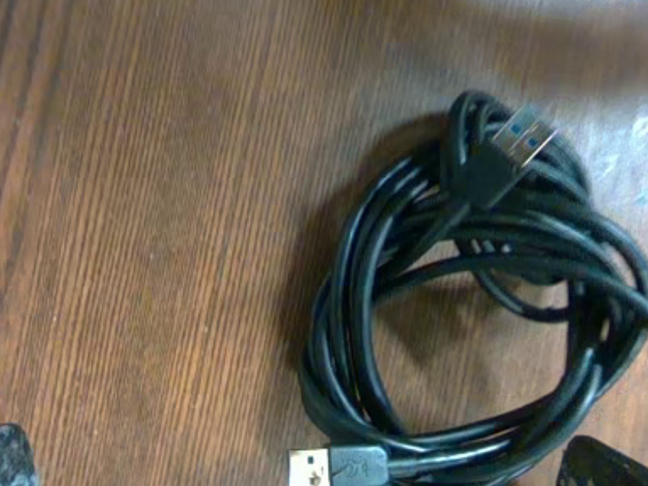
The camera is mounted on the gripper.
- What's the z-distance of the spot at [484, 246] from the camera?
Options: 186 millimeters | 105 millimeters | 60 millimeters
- 186 millimeters
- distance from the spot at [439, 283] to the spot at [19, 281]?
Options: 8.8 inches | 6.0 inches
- 6.0 inches
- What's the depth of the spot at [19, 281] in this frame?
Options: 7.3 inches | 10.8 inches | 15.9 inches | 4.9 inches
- 7.3 inches
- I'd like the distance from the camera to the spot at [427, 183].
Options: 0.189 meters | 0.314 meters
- 0.189 meters
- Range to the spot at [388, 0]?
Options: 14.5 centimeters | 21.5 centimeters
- 21.5 centimeters
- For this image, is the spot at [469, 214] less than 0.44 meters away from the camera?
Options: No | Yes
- Yes
